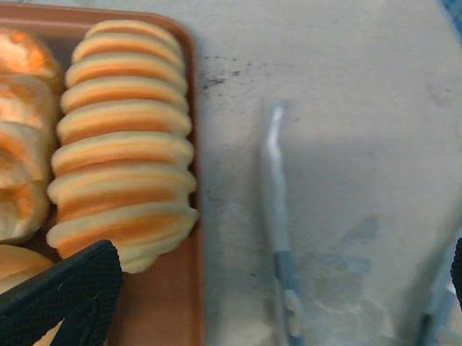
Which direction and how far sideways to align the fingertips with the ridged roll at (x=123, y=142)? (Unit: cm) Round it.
8 cm left to line up with the ridged roll at (x=123, y=142).

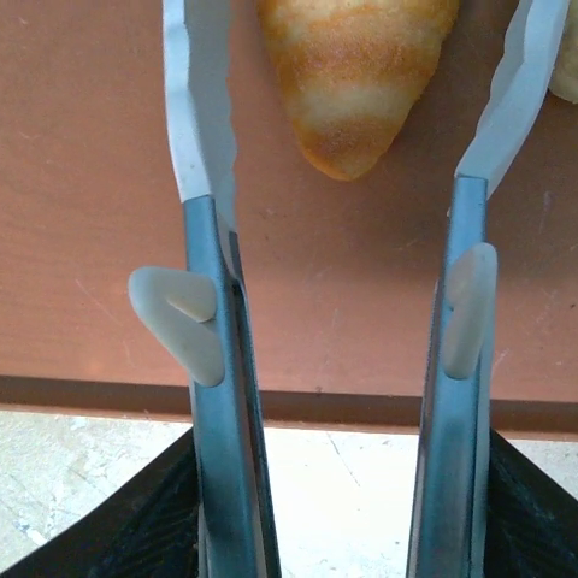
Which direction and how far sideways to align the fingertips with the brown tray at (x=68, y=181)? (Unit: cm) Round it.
10 cm left to line up with the brown tray at (x=68, y=181).

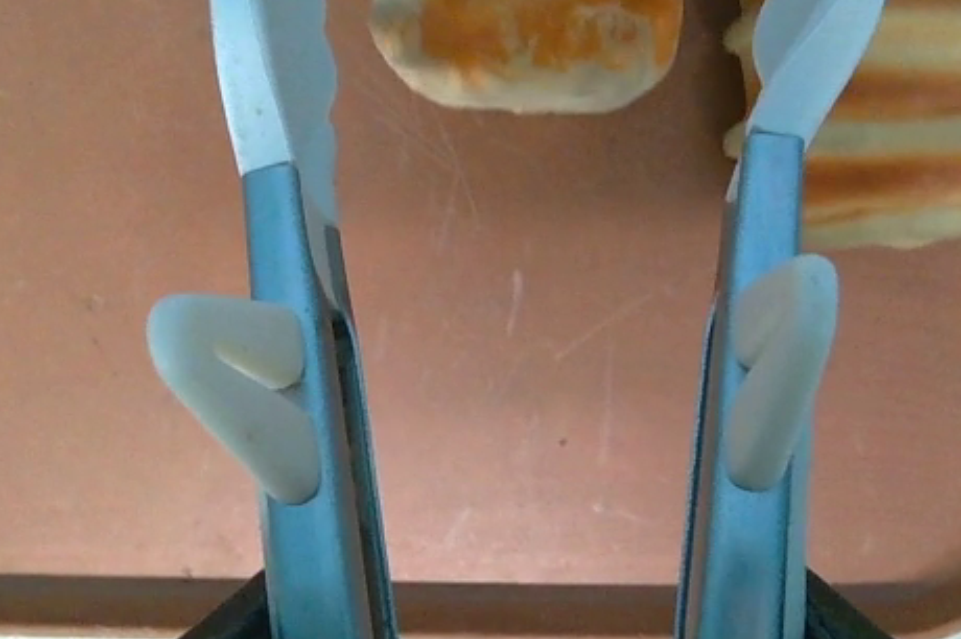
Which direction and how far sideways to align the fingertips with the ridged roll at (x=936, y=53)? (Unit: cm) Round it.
7 cm right to line up with the ridged roll at (x=936, y=53).

